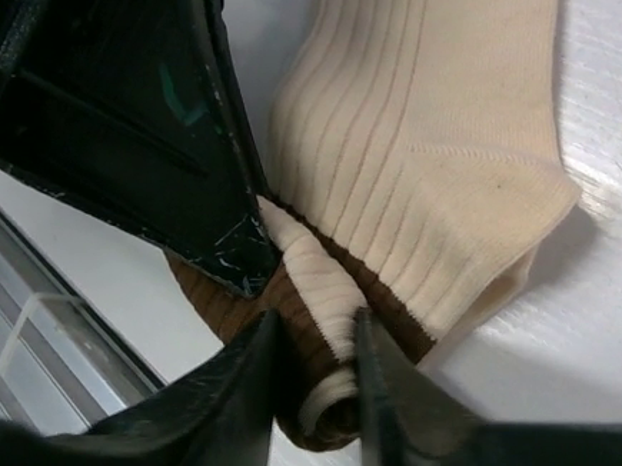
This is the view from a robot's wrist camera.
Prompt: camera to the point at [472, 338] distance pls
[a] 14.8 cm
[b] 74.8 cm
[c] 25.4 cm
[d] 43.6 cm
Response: a

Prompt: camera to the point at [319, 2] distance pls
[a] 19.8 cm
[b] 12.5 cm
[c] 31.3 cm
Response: a

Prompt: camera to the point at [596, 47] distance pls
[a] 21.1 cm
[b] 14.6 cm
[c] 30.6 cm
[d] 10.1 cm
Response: b

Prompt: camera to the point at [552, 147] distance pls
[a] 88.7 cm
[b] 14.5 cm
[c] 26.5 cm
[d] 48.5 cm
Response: b

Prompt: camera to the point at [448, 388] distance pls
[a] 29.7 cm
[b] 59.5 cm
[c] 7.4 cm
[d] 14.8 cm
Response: d

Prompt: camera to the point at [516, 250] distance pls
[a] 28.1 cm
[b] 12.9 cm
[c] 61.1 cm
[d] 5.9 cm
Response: b

